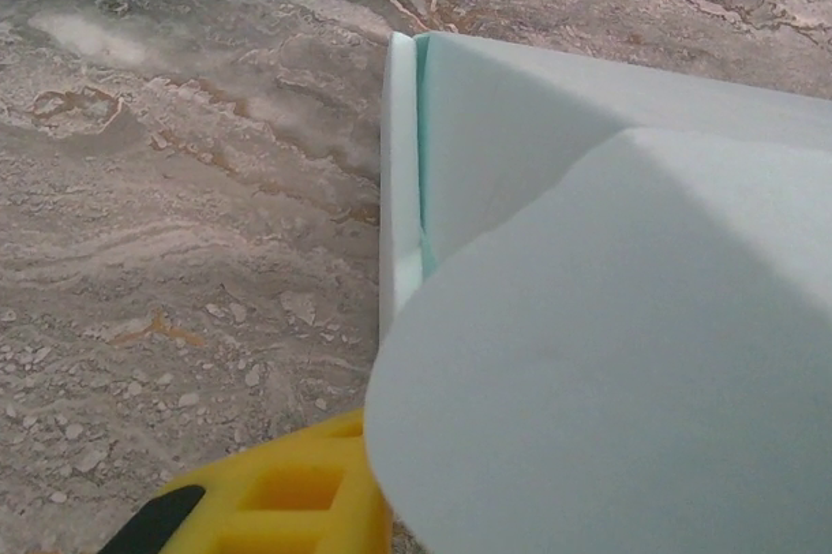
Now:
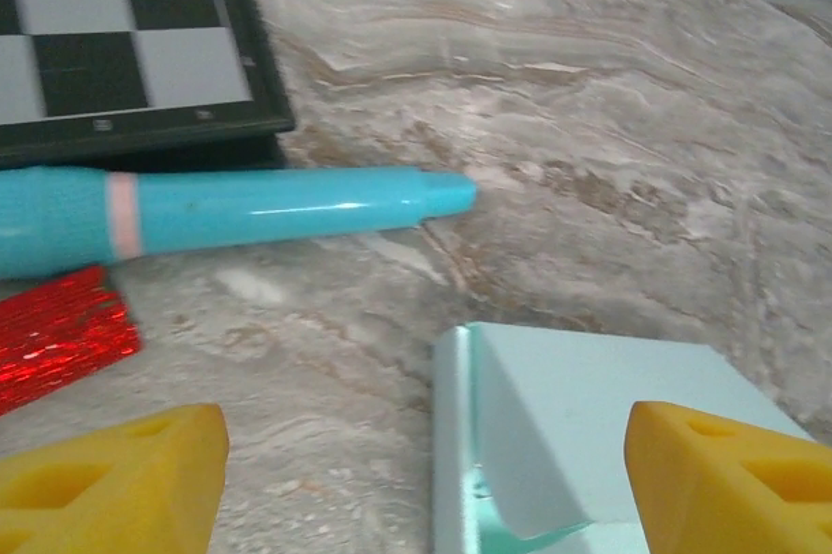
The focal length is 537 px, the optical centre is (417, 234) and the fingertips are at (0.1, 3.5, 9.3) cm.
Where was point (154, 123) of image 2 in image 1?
out of view
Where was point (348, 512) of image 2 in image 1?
[236, 373]
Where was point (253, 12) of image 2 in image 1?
out of view
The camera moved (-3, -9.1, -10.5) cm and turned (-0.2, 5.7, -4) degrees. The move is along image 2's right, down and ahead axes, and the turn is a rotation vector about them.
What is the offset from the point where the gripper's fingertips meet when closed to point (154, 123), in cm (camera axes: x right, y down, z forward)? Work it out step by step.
Match in image 1: out of view, so can't triangulate
Depth ~ 22.3 cm
Right of the camera = (x - centre x) * depth / focal length = (154 - 417) * 22.3 / 537 = -10.9 cm
Down from the camera = (y - centre y) * depth / focal length = (123 - 234) * 22.3 / 537 = -4.6 cm
Offset = (right, down, depth) - fingertips = (-10.9, -4.6, 22.3) - (0.1, 3.5, 9.3) = (-11.0, -8.1, 13.0) cm
If I closed now, would that point be between the fingertips? no
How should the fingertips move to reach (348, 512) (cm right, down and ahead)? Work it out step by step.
Match in image 1: (236, 373)
Lens distortion: small
Corrected for the turn = (236, 373) rotated by (0.2, -5.7, 4) degrees = (165, 361)
Disparity in x = 165 - 348 = -183 px
Pixels from centre = 165 - 417 = -252 px
Depth = (focal length * move right - pixels from centre * move ahead) / disparity = (537 * (-3) - (-252) * (-10.5)) / (-183) = (-1611 - 2646) / (-183) = -4257 / (-183) = 23.3 cm
Right of the camera = (x - centre x) * depth / focal length = (348 - 417) * 23.3 / 537 = -3.0 cm
Down from the camera = (y - centre y) * depth / focal length = (512 - 234) * 23.3 / 537 = 12.1 cm
Offset = (right, down, depth) - fingertips = (-3.0, 12.1, 23.3) - (0.1, 3.5, 9.3) = (-3.1, 8.6, 14.0) cm
If I closed now, would that point be between the fingertips? no
